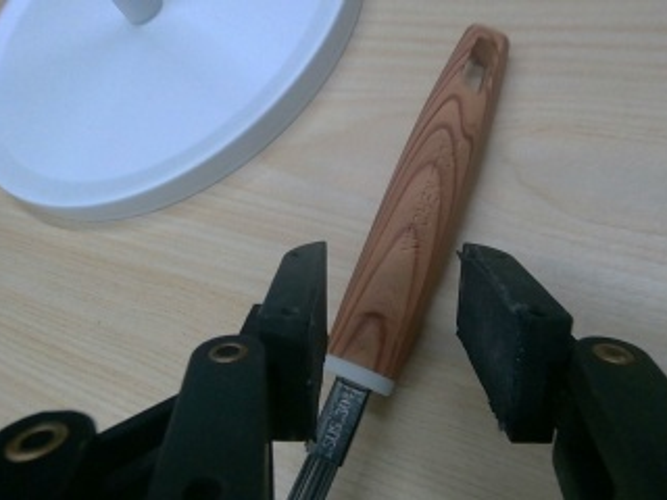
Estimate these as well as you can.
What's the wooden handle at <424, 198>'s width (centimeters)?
roughly 2.2 cm
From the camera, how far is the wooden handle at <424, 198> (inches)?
5.0 in.
